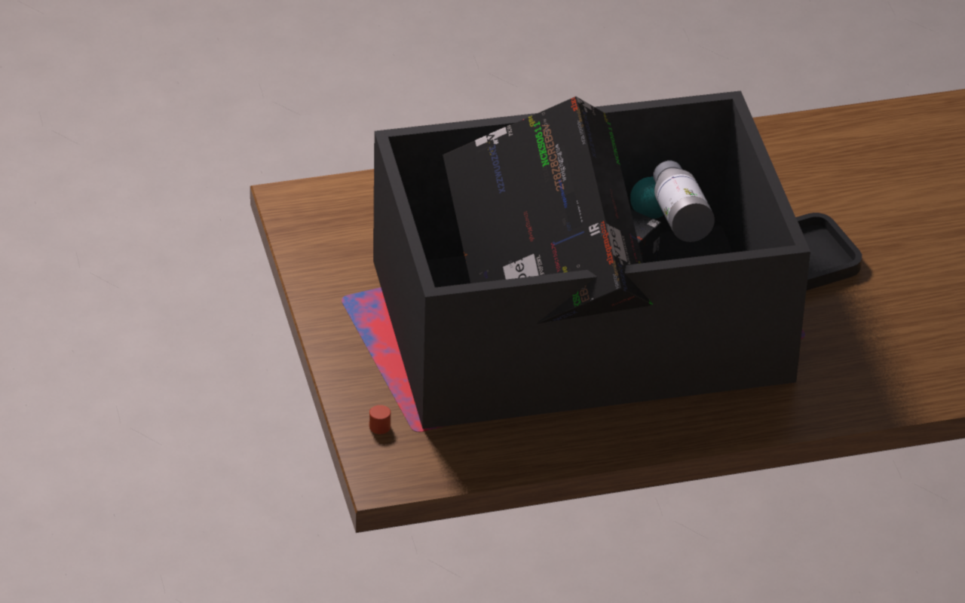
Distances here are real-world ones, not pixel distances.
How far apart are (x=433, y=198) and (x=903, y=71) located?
5.422 feet

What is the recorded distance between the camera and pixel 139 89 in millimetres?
5222

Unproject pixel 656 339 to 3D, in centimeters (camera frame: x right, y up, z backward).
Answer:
(17.0, -3.7, -364.4)

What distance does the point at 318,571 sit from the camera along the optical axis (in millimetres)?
4506

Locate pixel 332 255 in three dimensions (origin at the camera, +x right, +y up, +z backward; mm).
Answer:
(-154, 48, -3855)

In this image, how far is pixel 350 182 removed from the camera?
12.946 ft

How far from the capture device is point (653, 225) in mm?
3784

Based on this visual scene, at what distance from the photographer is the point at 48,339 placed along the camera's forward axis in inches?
189.59

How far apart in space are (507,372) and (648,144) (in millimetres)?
324

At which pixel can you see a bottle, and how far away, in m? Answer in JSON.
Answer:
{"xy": [682, 202], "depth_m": 3.693}

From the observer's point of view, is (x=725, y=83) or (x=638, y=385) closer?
(x=638, y=385)

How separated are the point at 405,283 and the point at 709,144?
0.381 metres

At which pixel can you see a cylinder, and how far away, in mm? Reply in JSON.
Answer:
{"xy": [380, 419], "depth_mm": 3636}

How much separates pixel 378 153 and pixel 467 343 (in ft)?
0.805

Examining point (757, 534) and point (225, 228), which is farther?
point (225, 228)

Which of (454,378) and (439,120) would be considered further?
(439,120)

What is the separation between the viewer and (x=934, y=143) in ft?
13.199

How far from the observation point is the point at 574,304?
3.580m

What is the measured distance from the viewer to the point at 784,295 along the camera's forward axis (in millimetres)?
3642
